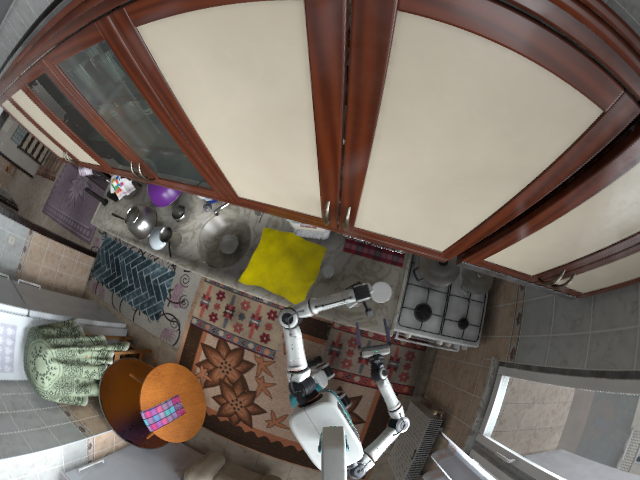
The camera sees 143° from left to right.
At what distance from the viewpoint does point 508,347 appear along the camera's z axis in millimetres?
1087

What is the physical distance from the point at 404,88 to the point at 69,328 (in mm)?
2491

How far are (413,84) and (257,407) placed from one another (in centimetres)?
248.9

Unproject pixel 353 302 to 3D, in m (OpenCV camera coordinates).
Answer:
(0.138, 0.258, 1.028)

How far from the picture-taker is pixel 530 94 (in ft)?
0.686

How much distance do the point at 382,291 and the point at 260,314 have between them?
137.4cm

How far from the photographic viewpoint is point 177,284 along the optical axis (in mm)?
2329

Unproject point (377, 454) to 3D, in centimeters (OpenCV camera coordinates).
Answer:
(25.9, 96.5, 84.8)

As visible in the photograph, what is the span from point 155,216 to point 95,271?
6.697 feet

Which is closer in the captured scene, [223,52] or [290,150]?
[223,52]

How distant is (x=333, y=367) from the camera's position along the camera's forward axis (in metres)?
2.040

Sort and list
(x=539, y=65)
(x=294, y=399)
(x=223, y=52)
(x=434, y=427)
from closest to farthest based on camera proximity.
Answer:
(x=539, y=65) < (x=223, y=52) < (x=294, y=399) < (x=434, y=427)

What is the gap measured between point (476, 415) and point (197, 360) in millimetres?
2337

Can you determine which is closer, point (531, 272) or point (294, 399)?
point (531, 272)

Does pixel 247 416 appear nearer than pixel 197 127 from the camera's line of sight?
No

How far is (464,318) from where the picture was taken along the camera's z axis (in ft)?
4.366

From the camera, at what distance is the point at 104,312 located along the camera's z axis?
2.043 metres

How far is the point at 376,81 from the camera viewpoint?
294 mm

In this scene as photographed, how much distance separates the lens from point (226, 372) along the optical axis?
2045mm

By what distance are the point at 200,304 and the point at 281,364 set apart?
968mm

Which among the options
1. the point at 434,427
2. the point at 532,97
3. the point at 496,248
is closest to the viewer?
the point at 532,97

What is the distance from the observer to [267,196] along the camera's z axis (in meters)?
0.789

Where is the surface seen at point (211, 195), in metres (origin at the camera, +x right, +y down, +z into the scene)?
(-0.419, -0.172, 0.919)
